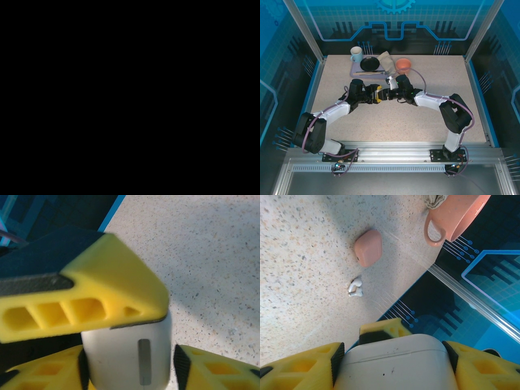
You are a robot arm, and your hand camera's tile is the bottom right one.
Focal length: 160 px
**From the closed salmon-pink case at 368,247, how far is pixel 501,285? (in millimeters)**
roughly 615 millimetres

**Quick sanity check: the closed salmon-pink case at 368,247 more than 300 millimetres out from the camera?**
no

**Please determine whether the white charging case at 394,365 is closer to the camera than pixel 399,302.**
yes

**Seen from the camera, which is farther off, pixel 501,285 or pixel 505,254?**
pixel 501,285

**Estimate the true distance between the white charging case at 394,365 and pixel 460,253. (in millimeters)**
roughly 678 millimetres

**Which of pixel 382,322 and pixel 329,327 is at the front, depth-wise?**
pixel 382,322

**how far apart pixel 329,327 and pixel 505,254
(in millimeters)**
roughly 573 millimetres

